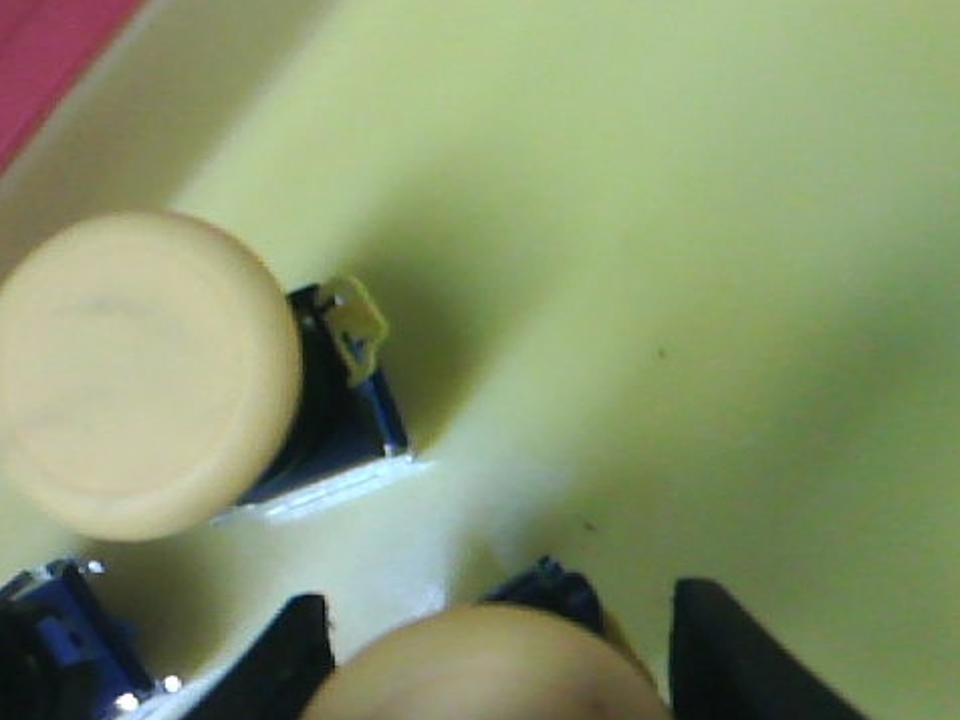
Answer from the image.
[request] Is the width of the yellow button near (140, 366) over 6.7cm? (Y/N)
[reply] N
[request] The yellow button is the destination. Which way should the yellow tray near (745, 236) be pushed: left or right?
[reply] left
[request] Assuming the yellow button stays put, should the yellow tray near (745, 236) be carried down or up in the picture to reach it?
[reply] down
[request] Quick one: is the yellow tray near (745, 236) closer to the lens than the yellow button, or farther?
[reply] farther
